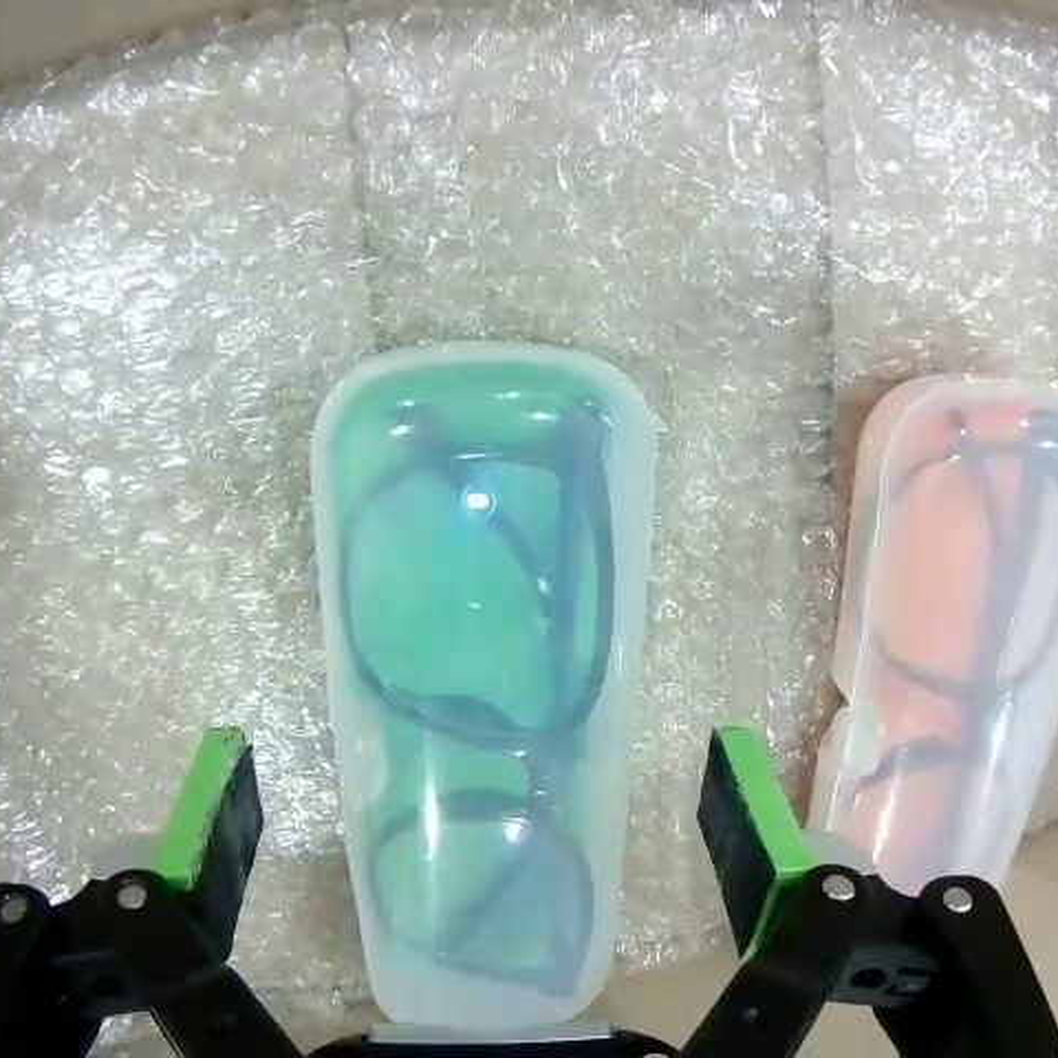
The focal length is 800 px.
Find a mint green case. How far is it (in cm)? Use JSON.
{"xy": [481, 660], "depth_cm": 14.3}
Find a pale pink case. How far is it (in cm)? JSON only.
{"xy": [968, 618], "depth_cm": 15.3}
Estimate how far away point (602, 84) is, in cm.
13.6
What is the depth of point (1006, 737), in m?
0.162
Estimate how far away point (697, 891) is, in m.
0.201
